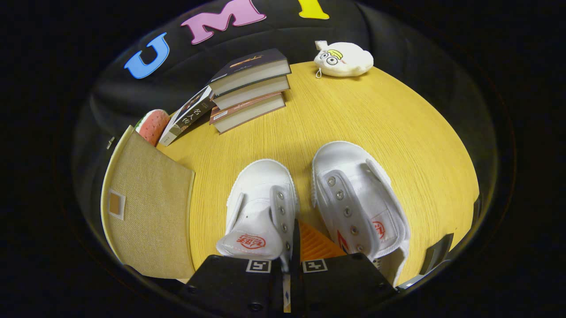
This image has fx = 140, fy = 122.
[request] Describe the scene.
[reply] A wide-angle view shows a light wooden surface with a pair of white shoes in front of the gripper. A stack of books, a beige box-like object and a white pouch with a cartoon face are around them. Colorful letters stand out against the black background at the top.
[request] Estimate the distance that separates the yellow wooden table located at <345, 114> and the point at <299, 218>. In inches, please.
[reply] I get 8.4 in.
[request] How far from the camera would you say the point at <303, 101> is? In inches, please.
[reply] It's 11.1 in away.
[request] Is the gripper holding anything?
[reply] It doesn't appear to be holding anything.
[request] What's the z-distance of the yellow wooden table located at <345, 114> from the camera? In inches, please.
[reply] 9.2 in or so.
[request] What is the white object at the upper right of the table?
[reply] A pouch-like item with a cartoon face
